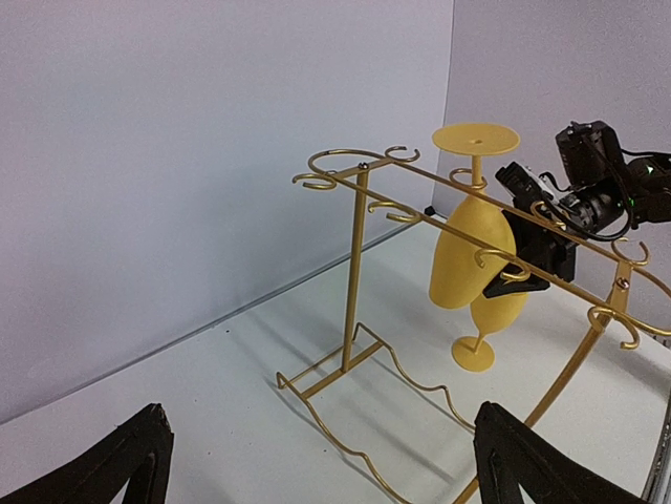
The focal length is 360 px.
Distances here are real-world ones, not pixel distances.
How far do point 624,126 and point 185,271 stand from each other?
2.792 ft

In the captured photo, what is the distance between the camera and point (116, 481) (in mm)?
61

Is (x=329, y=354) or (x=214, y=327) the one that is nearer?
(x=329, y=354)

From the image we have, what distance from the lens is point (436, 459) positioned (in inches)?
15.44

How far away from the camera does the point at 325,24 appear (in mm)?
502

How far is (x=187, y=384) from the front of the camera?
1.603ft

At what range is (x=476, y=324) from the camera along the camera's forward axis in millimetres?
474

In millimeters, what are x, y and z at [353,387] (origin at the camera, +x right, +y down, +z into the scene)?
(41, 207, 494)

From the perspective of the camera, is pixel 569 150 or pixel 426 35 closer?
pixel 569 150

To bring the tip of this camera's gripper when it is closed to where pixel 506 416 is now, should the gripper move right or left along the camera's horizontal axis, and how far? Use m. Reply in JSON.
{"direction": "right", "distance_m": 0.049}

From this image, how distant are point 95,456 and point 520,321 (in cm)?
67.8

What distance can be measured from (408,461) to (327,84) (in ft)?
1.912

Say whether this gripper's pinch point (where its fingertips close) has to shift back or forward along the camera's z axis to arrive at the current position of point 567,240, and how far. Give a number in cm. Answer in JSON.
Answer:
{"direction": "forward", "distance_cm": 20.7}

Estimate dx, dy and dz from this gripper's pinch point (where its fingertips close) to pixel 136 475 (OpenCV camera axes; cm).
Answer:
(-5.2, 1.1, -1.7)

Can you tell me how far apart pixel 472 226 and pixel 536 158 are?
20.86 inches

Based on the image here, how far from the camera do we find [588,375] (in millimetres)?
471

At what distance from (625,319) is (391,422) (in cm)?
36.7

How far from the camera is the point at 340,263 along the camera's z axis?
75.7 cm

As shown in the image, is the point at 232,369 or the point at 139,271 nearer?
the point at 139,271

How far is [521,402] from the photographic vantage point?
17.71 inches

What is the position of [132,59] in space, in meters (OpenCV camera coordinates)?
(-0.235, -0.227, 0.351)

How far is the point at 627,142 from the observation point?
50.5 centimetres

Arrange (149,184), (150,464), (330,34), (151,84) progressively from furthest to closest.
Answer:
(330,34)
(149,184)
(151,84)
(150,464)

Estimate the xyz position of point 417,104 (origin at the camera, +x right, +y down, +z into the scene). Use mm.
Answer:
(205, -315, 738)

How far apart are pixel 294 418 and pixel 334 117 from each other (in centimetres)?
49.3

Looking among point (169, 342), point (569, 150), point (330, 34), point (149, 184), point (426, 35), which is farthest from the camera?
point (426, 35)

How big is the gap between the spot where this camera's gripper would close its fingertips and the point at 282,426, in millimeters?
400
